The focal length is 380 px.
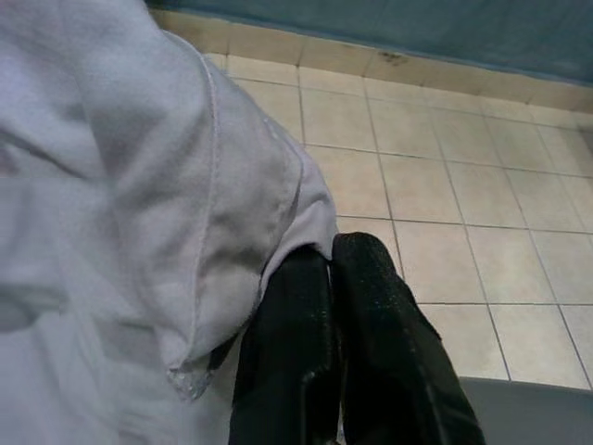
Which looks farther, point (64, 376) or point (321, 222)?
point (64, 376)

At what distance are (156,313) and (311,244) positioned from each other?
32 millimetres

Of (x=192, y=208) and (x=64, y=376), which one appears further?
(x=64, y=376)

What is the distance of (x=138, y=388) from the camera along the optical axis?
0.105 m

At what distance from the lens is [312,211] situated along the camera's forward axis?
3.22 inches

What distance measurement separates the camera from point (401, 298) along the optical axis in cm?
6.6

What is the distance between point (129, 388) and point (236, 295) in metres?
0.066

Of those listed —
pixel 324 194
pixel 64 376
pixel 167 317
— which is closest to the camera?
pixel 167 317

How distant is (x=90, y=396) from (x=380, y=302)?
11.2 centimetres

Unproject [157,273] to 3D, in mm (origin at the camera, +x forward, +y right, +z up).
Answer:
(65, -25, -9)

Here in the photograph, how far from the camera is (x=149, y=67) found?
0.226 feet

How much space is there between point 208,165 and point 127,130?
0.63 inches

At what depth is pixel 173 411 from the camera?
0.331 feet

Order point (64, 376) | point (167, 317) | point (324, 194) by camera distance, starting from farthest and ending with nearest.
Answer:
1. point (64, 376)
2. point (324, 194)
3. point (167, 317)

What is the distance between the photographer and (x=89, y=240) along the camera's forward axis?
0.096 metres

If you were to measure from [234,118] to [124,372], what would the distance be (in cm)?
7.9

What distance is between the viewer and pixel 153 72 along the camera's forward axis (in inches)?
2.69

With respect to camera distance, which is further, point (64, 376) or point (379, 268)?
point (64, 376)

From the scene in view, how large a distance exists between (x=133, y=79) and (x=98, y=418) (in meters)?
0.113

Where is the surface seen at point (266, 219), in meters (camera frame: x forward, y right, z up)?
(0.074, -0.007, 0.000)

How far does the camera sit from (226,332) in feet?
0.213

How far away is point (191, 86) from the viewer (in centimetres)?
6.9

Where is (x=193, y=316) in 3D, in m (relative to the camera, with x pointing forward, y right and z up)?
(0.063, -0.018, -0.016)
